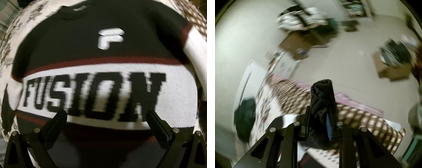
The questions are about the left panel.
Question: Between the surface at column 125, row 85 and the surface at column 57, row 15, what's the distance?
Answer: approximately 33.2 cm

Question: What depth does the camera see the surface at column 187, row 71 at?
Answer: approximately 12.9 cm

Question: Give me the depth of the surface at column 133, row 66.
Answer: approximately 16.0 cm

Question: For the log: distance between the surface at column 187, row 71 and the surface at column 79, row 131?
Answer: approximately 24.4 cm

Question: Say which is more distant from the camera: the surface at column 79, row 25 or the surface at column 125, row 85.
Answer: the surface at column 79, row 25

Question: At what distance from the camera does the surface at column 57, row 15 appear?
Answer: approximately 24.3 cm

